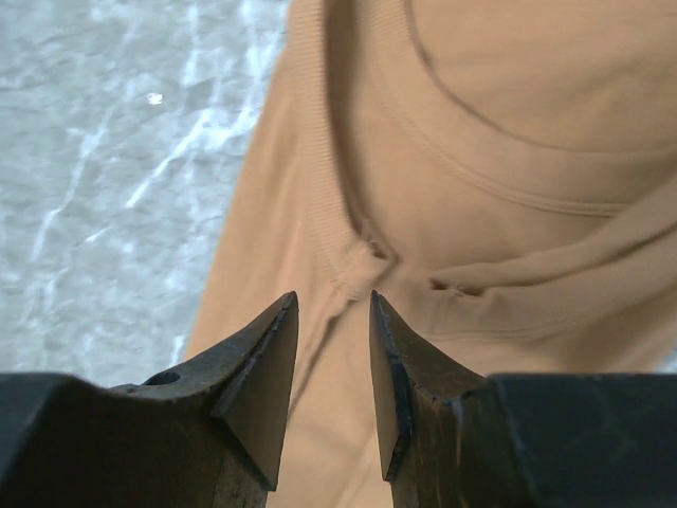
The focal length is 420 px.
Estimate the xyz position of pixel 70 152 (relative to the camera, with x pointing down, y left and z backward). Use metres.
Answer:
(-0.062, 0.174, -0.258)

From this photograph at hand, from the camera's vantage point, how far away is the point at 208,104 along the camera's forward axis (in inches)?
8.52

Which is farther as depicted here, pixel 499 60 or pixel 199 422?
pixel 499 60

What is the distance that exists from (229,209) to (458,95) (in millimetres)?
128

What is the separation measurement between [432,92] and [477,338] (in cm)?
11.0

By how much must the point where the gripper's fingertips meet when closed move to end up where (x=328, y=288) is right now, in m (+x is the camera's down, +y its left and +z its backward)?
(-0.001, 0.004, -0.048)

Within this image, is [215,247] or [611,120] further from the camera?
[215,247]

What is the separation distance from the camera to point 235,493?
7.7 centimetres

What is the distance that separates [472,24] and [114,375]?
11.74 inches

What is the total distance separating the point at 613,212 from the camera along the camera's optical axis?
16.0cm

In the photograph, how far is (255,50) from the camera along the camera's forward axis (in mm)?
201

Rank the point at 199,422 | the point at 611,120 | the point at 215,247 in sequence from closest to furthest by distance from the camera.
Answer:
the point at 199,422 < the point at 611,120 < the point at 215,247

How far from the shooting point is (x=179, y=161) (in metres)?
0.230

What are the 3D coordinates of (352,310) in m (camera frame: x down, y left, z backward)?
(0.029, -0.003, -0.208)

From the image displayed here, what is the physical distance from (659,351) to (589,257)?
46 mm

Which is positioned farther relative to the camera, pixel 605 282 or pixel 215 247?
pixel 215 247

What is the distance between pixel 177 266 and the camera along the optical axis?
245mm

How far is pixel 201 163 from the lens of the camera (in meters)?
0.225

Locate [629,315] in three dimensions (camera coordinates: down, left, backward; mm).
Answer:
(26, -114, -165)

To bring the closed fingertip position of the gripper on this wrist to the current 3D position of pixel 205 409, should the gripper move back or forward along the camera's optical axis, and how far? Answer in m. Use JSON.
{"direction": "back", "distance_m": 0.090}

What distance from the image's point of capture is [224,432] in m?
0.067

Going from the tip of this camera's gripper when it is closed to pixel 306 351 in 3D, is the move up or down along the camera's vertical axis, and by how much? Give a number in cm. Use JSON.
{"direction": "down", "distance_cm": 3.3}

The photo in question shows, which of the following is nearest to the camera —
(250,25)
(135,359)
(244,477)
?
(244,477)

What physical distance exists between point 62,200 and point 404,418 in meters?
0.289

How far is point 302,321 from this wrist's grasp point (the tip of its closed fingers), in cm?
6.8

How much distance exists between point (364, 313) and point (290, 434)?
3.59 inches

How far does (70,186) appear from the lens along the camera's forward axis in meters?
0.264
